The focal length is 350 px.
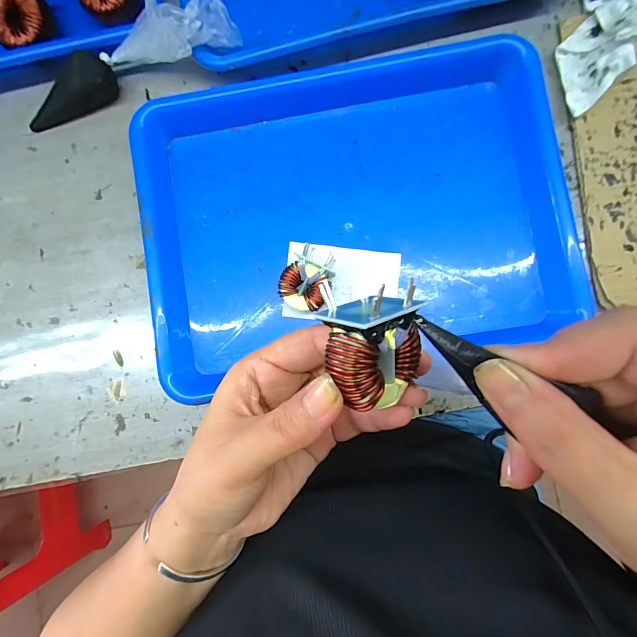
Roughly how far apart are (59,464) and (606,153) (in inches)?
20.95

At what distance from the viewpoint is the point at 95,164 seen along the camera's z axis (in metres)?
0.320

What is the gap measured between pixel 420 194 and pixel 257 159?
0.146 m

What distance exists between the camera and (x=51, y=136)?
1.051 feet

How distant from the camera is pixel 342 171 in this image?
0.305 metres

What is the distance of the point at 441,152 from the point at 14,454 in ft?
1.472

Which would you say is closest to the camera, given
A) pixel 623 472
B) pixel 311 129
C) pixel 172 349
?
pixel 623 472

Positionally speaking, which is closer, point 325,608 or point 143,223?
point 325,608

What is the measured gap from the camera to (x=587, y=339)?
107mm

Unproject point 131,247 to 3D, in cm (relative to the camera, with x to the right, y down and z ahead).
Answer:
(-16.5, -6.3, 31.2)

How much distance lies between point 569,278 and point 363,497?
22.6 cm

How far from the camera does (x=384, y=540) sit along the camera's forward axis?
7.61 inches

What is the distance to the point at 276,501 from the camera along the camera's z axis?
18.4 cm

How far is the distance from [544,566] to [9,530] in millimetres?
1564

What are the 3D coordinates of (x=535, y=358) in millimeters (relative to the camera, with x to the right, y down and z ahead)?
(69, 13, 112)

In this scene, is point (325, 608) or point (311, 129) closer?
point (325, 608)

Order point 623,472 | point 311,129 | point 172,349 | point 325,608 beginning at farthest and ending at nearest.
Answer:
point 311,129 → point 172,349 → point 325,608 → point 623,472

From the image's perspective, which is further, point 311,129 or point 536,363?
point 311,129

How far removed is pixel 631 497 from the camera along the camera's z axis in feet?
0.333

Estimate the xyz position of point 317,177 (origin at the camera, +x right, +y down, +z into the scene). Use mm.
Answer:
(-1, -122, 306)

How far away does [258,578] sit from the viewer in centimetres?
18.5

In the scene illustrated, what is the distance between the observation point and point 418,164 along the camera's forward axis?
30.2cm

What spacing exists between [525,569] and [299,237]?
0.848 ft
